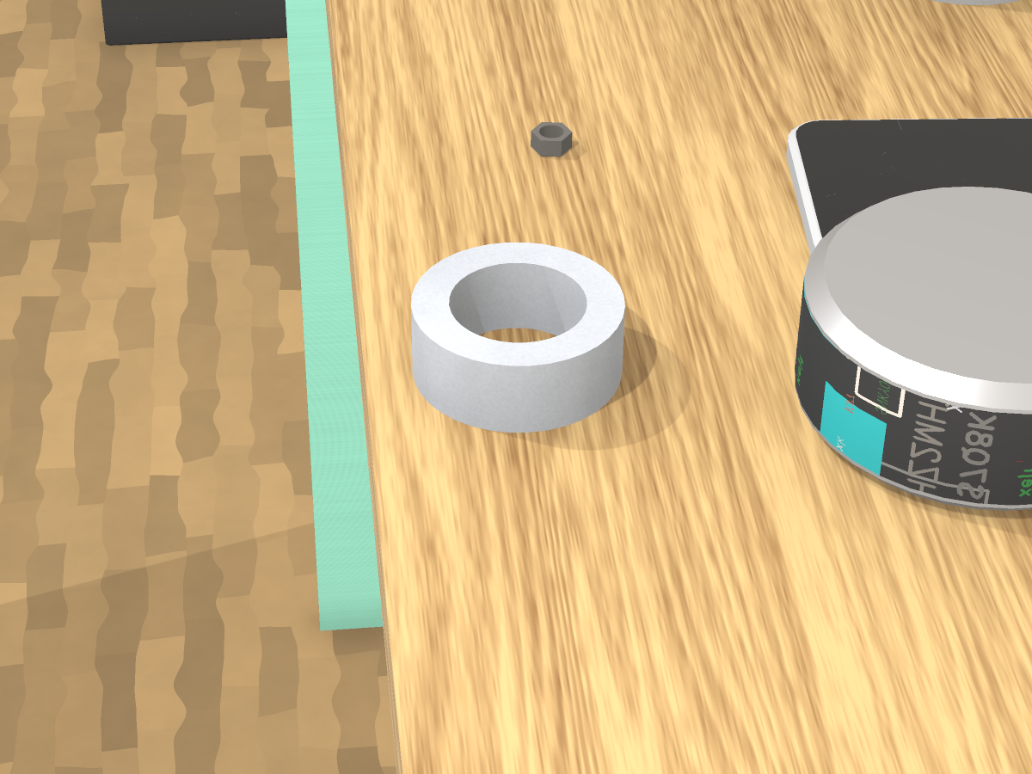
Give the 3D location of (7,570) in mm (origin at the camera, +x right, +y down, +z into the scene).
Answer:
(-412, 149, 1889)

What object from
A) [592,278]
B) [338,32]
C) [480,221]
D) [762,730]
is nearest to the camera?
[762,730]

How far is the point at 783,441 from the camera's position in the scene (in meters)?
0.530

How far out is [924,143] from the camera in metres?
0.618

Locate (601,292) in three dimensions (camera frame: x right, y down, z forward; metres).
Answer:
(0.020, -0.022, 0.542)

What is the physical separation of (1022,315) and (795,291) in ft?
0.260

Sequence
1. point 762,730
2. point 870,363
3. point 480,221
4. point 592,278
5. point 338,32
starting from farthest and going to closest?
point 338,32 → point 480,221 → point 592,278 → point 870,363 → point 762,730

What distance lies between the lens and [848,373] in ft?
1.661

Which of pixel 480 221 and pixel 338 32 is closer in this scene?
pixel 480 221

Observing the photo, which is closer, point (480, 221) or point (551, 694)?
point (551, 694)

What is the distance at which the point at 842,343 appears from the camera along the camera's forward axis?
506 millimetres

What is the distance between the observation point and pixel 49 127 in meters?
2.438

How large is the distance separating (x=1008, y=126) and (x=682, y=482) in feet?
0.556

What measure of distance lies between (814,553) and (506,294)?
10.5 centimetres

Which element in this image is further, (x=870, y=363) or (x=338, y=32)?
(x=338, y=32)

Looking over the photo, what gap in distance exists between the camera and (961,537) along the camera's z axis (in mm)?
504

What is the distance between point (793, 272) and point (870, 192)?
3.4 cm

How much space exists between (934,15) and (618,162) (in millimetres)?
128

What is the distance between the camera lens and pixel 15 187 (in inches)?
92.33

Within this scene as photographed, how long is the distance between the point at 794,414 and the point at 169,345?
1.644 meters

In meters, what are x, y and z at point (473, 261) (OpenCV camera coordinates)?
(-0.010, -0.030, 0.552)

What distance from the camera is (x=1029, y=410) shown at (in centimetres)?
48.9

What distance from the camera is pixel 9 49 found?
2.569 metres
